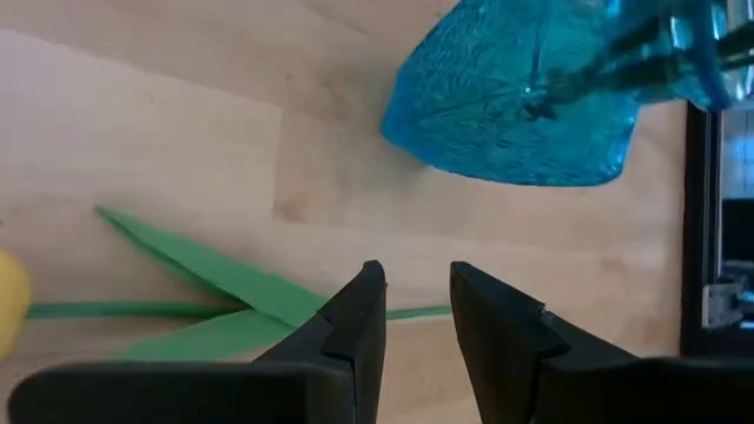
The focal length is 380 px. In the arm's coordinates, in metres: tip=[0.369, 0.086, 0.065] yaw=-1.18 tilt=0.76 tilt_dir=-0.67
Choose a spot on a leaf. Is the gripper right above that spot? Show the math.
Leaf: pixel (257, 287)
Where the gripper would land: (297, 259)
Offset right in the picture: about -0.020 m
Offset up in the picture: about -0.009 m
Picture right, in the arm's axes = (cos(yaw), sin(yaw)) = (cos(-1.18), sin(-1.18)) = (0.381, -0.925)
Picture up, in the arm's axes = (-sin(yaw), cos(yaw)) = (0.925, 0.381)
Move = offset right * picture right + offset up * picture up = -0.020 * (0.381, -0.925) + (-0.009) * (0.925, 0.381) = (-0.016, 0.015) m
Goal = tip + move = (0.369, 0.086) + (-0.016, 0.015) = (0.353, 0.101) m
Length of the move = sqrt((-0.016)^2 + 0.015^2) = 0.022 m
Lined up (within 0.02 m)? 0.022 >= 0.02, so no
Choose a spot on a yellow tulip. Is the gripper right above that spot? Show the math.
Yellow tulip: pixel (14, 277)
Where the gripper would land: (297, 259)
Offset right in the picture: about -0.088 m
Offset up in the picture: about 0.004 m
Picture right, in the arm's axes = (cos(yaw), sin(yaw)) = (cos(-1.18), sin(-1.18)) = (0.381, -0.925)
Picture up, in the arm's axes = (-sin(yaw), cos(yaw)) = (0.925, 0.381)
Move = offset right * picture right + offset up * picture up = -0.088 * (0.381, -0.925) + 0.004 * (0.925, 0.381) = (-0.030, 0.083) m
Goal = tip + move = (0.369, 0.086) + (-0.030, 0.083) = (0.339, 0.169) m
Length of the move = sqrt((-0.030)^2 + 0.083^2) = 0.088 m
Lined up (within 0.02 m)? 0.088 >= 0.02, so no
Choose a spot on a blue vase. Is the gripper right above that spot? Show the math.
Blue vase: pixel (530, 77)
Where the gripper would land: (297, 259)
Offset right in the picture: about 0.040 m
Offset up in the picture: about 0.065 m
Picture right, in the arm's axes = (cos(yaw), sin(yaw)) = (cos(-1.18), sin(-1.18)) = (0.381, -0.925)
Picture up, in the arm's axes = (-sin(yaw), cos(yaw)) = (0.925, 0.381)
Move = offset right * picture right + offset up * picture up = 0.040 * (0.381, -0.925) + 0.065 * (0.925, 0.381) = (0.075, -0.012) m
Goal = tip + move = (0.369, 0.086) + (0.075, -0.012) = (0.444, 0.074) m
Length of the move = sqrt(0.075^2 + (-0.012)^2) = 0.076 m
Lined up (within 0.02 m)? 0.076 >= 0.02, so no
